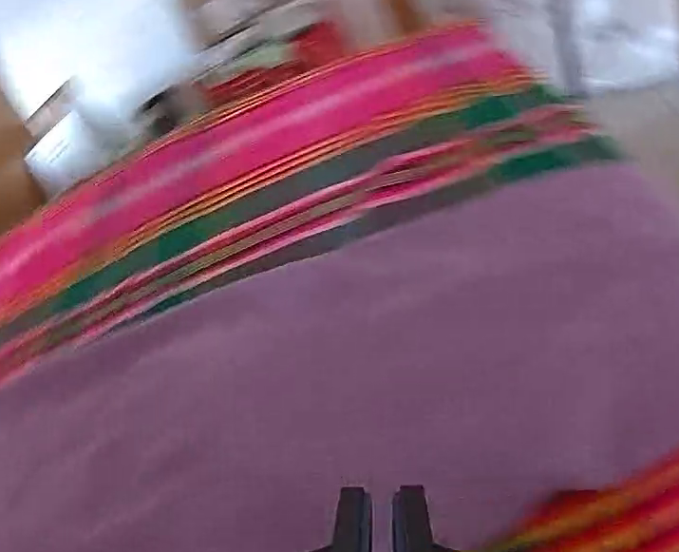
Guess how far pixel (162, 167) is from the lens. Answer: Approx. 45.2 centimetres
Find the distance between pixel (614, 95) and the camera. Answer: Approx. 159.3 centimetres
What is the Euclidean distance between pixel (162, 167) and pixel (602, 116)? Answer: Approx. 145.8 centimetres
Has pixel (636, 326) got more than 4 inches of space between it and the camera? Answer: Yes
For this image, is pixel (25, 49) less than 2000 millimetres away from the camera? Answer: Yes
